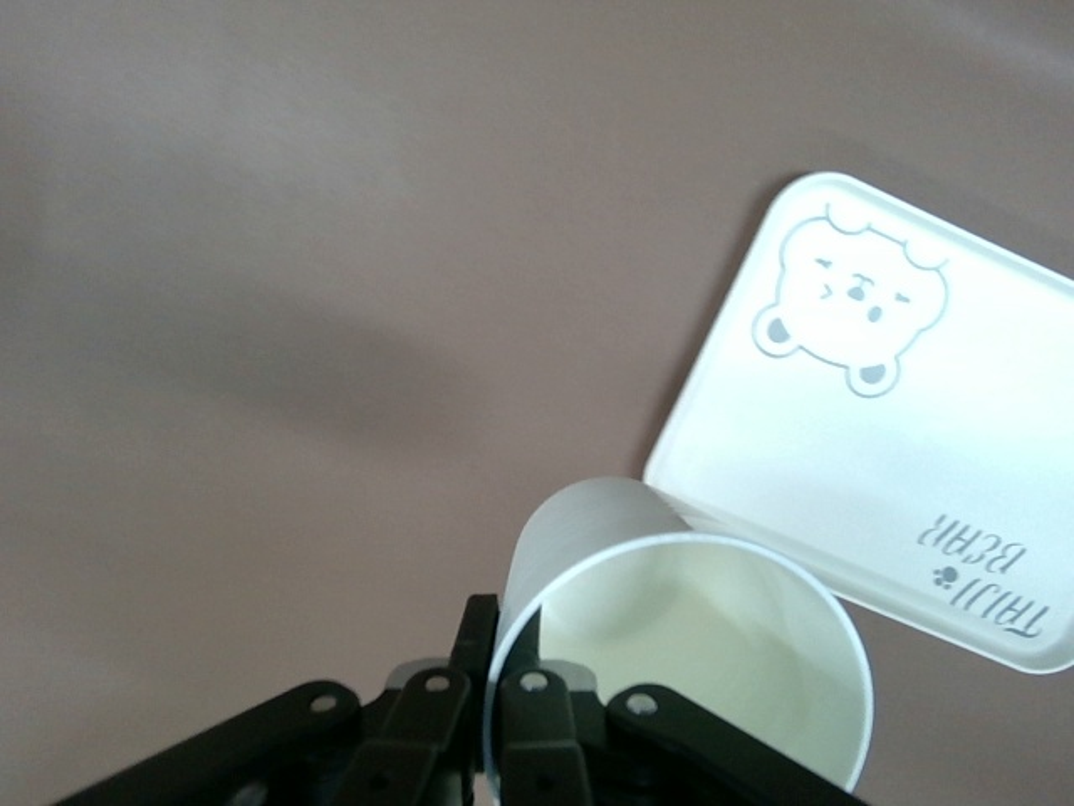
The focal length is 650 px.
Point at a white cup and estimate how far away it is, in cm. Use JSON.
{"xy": [643, 596], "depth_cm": 20.6}
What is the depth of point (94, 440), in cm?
40.0
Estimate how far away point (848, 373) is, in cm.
38.2
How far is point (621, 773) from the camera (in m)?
0.108
